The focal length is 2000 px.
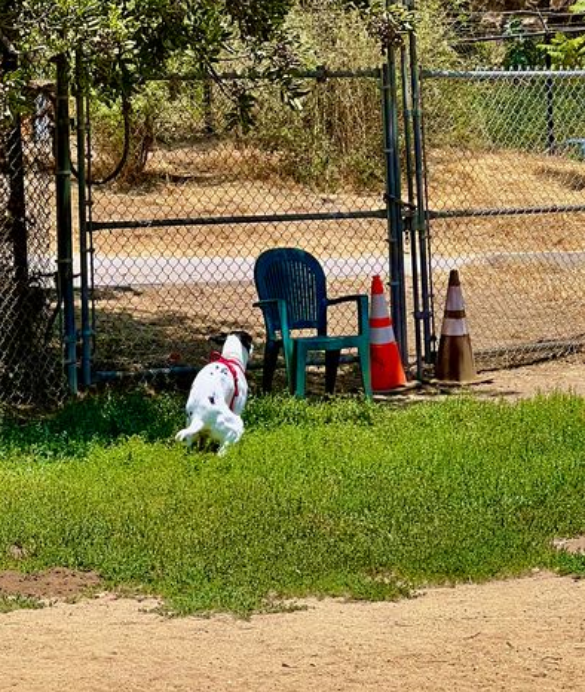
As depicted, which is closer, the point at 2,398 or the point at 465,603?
the point at 465,603

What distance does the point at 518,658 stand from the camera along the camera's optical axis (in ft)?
24.2

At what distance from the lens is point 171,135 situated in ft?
85.7

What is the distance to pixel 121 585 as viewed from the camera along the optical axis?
27.9 ft

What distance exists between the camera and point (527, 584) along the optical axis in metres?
8.50

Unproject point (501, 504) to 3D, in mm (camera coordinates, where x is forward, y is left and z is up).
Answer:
(9554, -995, -755)

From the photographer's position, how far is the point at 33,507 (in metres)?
9.62

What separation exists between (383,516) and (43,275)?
13.8 feet

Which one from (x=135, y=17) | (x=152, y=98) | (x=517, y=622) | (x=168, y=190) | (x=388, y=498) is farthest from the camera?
(x=168, y=190)

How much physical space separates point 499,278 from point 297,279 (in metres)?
5.64

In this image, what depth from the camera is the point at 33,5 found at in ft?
35.0

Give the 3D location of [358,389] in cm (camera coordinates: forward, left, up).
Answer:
(1394, -46, -31)

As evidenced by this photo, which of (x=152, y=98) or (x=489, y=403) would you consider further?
(x=152, y=98)

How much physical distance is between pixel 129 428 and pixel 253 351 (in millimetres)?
3362

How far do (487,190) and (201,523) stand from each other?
1506cm

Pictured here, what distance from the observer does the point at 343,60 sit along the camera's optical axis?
25.1 meters

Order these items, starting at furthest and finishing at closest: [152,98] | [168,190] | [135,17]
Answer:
[168,190] > [152,98] > [135,17]

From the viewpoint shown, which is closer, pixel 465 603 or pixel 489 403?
pixel 465 603

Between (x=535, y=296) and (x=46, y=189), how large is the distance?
5500mm

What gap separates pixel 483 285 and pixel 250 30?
18.5ft

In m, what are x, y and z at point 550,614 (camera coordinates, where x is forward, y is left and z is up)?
(7.98, -1.03, -1.07)

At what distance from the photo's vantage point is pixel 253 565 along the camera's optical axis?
865 cm

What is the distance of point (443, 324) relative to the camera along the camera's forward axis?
13.9m
